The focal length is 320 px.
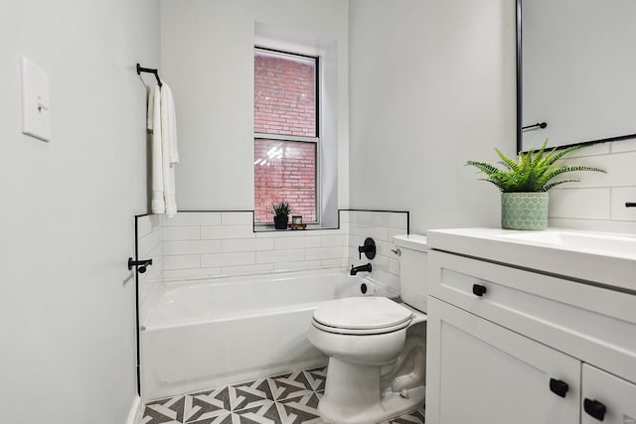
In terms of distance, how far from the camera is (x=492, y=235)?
0.99 metres

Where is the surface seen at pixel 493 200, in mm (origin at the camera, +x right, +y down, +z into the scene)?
(800, -54, 1457)

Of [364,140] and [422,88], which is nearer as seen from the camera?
[422,88]

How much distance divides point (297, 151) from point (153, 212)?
1.60 m

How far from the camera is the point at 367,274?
2.44m

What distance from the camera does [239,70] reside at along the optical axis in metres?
2.52

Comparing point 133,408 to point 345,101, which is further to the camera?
point 345,101

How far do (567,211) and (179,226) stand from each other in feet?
7.48

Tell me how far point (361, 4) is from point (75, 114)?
250 cm

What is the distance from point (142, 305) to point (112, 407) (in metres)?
0.61

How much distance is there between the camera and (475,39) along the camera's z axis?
155cm

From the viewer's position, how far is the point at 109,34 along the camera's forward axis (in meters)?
1.15

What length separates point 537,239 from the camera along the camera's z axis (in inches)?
38.5

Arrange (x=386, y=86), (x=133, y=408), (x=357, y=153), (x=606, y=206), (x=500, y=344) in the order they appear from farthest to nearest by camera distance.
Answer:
(x=357, y=153), (x=386, y=86), (x=133, y=408), (x=606, y=206), (x=500, y=344)

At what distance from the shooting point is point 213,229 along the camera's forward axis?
96.3 inches

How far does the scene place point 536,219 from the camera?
1.16 metres

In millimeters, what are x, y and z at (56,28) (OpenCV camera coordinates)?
(-594, -417, 725)

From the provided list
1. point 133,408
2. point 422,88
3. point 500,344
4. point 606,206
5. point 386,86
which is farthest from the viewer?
point 386,86

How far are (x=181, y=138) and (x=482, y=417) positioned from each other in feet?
7.85

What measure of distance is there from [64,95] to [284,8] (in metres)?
2.37

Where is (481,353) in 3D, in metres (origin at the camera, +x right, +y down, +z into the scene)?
(0.49, 0.43, 0.96)

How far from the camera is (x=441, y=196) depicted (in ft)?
5.82

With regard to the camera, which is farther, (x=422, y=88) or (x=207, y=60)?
(x=207, y=60)
